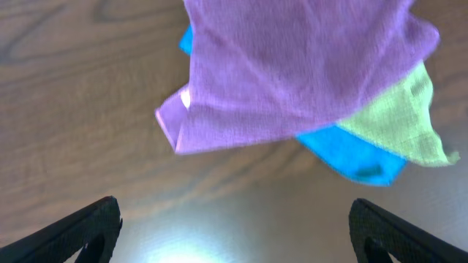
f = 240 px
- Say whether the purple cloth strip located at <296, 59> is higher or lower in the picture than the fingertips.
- Higher.
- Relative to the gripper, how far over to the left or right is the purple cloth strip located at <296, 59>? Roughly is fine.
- Right 7 centimetres.
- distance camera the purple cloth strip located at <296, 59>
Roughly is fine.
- 26 centimetres.
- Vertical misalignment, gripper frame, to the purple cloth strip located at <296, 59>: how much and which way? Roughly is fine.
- Up 3 centimetres.
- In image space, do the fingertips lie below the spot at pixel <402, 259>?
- No.
